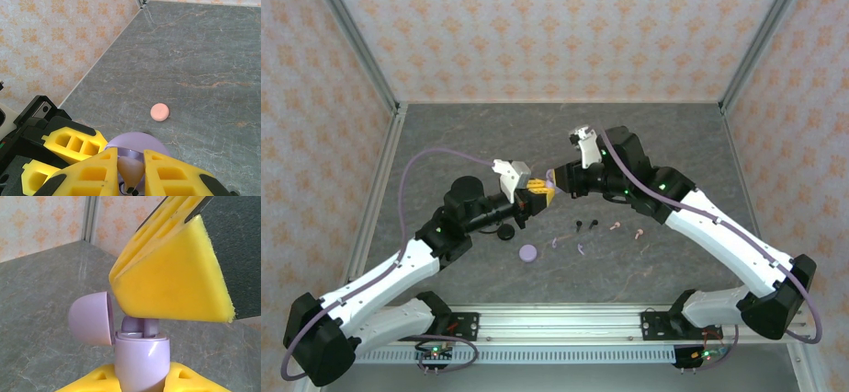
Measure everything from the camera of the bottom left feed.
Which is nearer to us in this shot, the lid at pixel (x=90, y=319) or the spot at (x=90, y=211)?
the lid at pixel (x=90, y=319)
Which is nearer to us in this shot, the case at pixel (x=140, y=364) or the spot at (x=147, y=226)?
the case at pixel (x=140, y=364)
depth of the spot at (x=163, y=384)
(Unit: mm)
75 mm
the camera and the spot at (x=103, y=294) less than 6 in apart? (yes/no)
yes
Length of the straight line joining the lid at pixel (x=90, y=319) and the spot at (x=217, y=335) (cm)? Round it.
56 cm
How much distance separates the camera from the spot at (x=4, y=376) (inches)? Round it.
14 in
